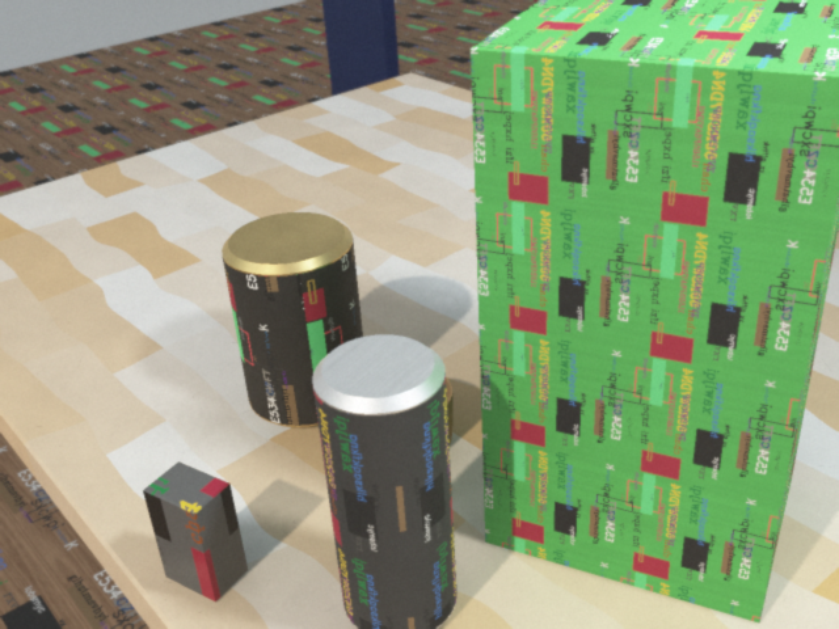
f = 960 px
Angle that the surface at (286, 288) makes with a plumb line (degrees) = 0
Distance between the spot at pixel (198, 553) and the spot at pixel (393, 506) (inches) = 4.4
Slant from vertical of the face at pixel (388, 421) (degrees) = 0
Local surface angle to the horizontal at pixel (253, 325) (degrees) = 90
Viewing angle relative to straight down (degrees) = 59
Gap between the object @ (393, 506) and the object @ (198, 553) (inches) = 2.1
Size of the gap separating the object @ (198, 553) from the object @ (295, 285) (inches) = 3.9
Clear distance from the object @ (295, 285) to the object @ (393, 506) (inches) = 4.6
